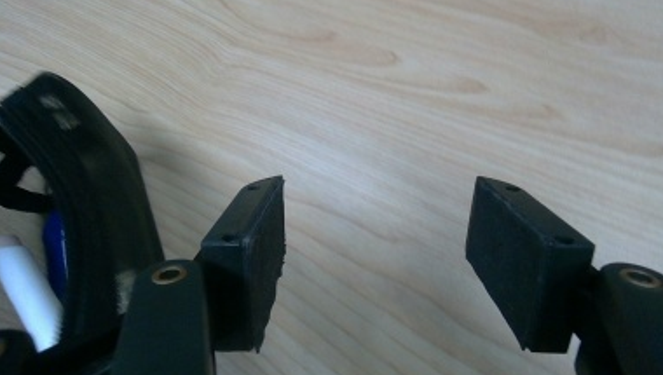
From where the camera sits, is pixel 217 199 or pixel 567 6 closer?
pixel 217 199

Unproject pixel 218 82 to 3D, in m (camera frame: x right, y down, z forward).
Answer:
(-0.065, -0.060, 0.220)

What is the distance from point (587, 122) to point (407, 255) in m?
0.109

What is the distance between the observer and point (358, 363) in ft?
0.472

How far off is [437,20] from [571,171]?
0.377ft

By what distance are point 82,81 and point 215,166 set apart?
11.8 centimetres

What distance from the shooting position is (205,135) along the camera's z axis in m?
0.204

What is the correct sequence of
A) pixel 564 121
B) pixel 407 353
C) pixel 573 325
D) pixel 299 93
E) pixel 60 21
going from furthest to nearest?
pixel 60 21
pixel 299 93
pixel 564 121
pixel 407 353
pixel 573 325

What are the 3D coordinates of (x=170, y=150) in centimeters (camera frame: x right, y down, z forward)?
(-8.6, -1.9, 20.3)

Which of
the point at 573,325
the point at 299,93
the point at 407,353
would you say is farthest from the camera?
the point at 299,93

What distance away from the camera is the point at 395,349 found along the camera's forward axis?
0.473ft

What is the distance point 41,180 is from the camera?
19.6cm

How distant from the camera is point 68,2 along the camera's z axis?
0.278m

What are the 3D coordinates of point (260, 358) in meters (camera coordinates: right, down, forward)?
(-0.028, 0.068, 0.150)

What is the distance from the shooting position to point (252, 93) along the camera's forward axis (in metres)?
0.213

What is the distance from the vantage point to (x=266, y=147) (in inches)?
7.68

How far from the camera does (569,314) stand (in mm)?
71

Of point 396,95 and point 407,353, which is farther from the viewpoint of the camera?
point 396,95

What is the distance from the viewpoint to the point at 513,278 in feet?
0.262

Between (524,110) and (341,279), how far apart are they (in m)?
0.122

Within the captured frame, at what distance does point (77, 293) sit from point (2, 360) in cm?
6.3

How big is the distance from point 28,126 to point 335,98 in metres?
0.131

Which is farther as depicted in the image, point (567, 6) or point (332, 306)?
point (567, 6)
